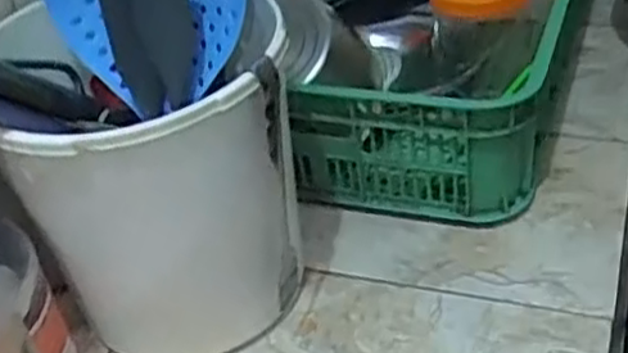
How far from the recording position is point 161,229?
24.18 inches

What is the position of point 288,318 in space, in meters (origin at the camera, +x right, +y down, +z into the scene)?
(-0.022, 0.120, 0.707)

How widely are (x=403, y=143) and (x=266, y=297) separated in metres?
0.19

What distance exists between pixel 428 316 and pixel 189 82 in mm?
276

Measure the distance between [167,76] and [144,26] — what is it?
0.136ft

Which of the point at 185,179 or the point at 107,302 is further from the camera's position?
the point at 107,302

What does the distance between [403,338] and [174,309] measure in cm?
18.7

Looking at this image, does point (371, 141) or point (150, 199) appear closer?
point (150, 199)

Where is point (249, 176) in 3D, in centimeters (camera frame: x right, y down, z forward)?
(-4.4, 0.0, 57.6)

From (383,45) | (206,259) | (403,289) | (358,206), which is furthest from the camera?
(383,45)

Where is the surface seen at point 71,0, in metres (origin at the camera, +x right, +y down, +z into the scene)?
(-0.191, -0.139, 0.668)

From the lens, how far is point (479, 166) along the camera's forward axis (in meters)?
0.76

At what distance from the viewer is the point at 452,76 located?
0.90 m

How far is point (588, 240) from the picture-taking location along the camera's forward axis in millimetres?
766

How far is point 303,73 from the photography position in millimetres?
838

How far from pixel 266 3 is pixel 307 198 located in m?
0.25

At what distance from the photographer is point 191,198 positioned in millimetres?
592

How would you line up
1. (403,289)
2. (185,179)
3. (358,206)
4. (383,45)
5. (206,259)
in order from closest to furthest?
(185,179) → (206,259) → (403,289) → (358,206) → (383,45)

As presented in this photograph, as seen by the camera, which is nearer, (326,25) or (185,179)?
(185,179)

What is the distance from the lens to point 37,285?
1.926 feet

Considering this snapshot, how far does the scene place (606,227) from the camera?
2.568 feet

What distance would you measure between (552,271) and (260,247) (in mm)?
263

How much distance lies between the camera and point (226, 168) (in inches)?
22.43
